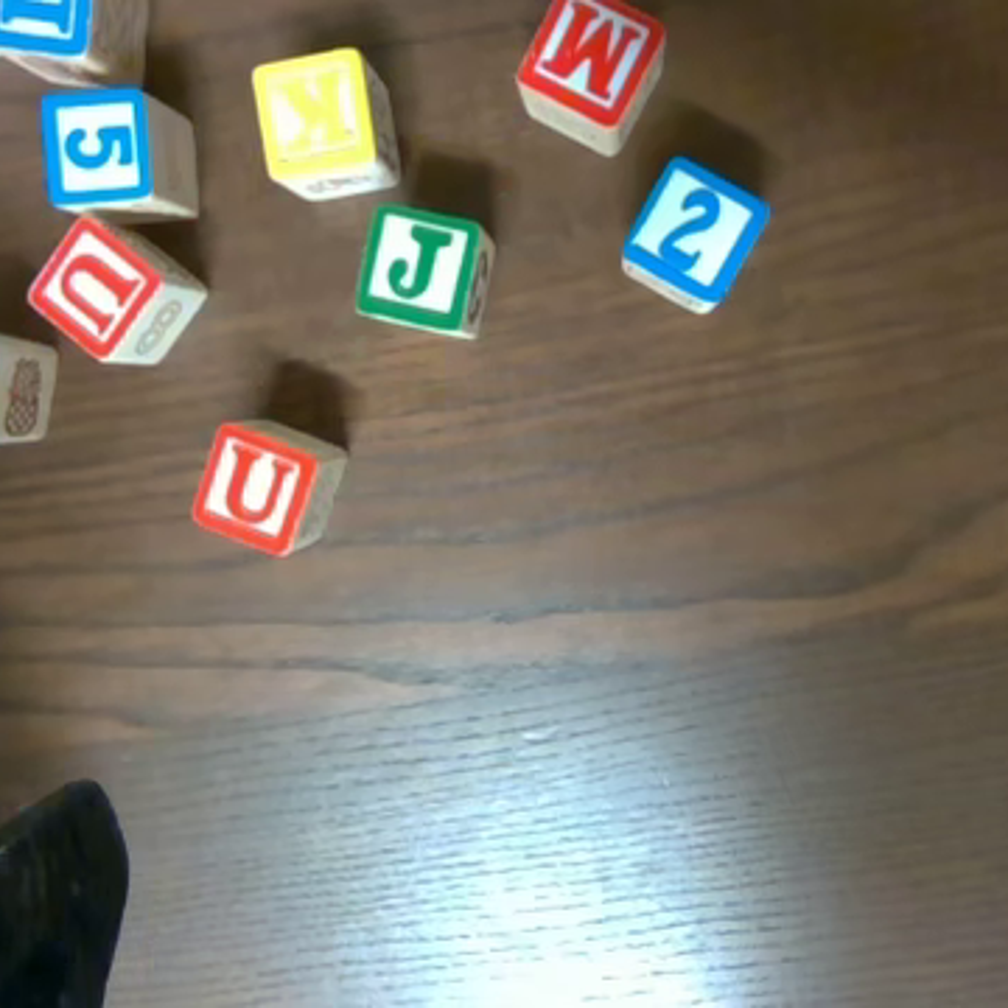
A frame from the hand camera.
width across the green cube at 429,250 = 3.4 cm
